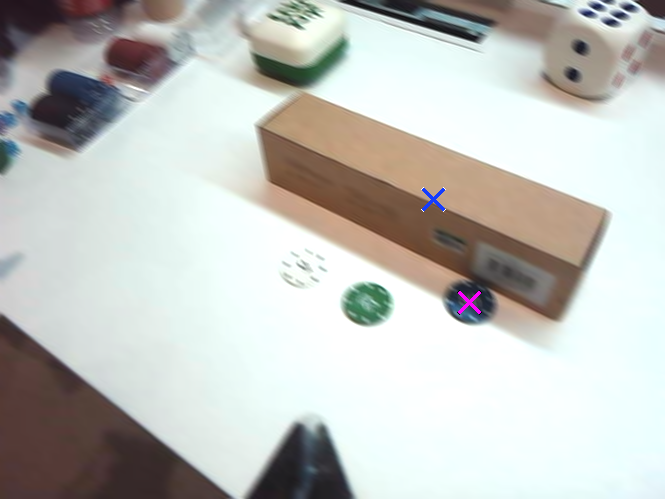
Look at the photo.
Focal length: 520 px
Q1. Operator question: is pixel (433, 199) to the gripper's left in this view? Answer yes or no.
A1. No.

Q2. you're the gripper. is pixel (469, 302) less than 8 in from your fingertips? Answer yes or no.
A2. No.

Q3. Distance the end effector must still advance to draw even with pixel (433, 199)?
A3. 11.3 in.

